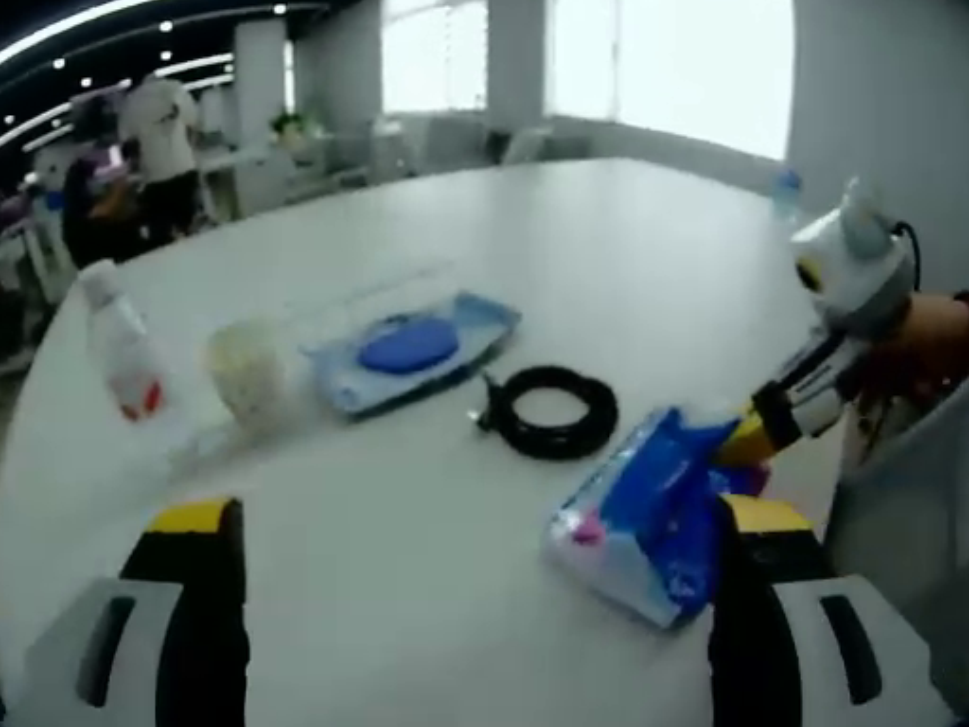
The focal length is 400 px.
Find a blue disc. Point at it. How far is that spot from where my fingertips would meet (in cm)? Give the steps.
Where the fingertips would meet: at (466, 486), depth ≈ 12.4 cm
Blue disc: at (409, 343), depth ≈ 39.2 cm
Ahead = object depth − fingertip depth = 39.2 − 12.4 = 26.8 cm
Right of the fingertips ≈ -6.1 cm
Down from the fingertips ≈ -3.9 cm
Straight-line distance = √(ahead² + right² + down²) = √(26.8² + (-6.1)² + (-3.9)²) = 27.8 cm
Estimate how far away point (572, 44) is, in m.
2.20
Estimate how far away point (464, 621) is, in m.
0.18
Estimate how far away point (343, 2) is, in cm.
360.5
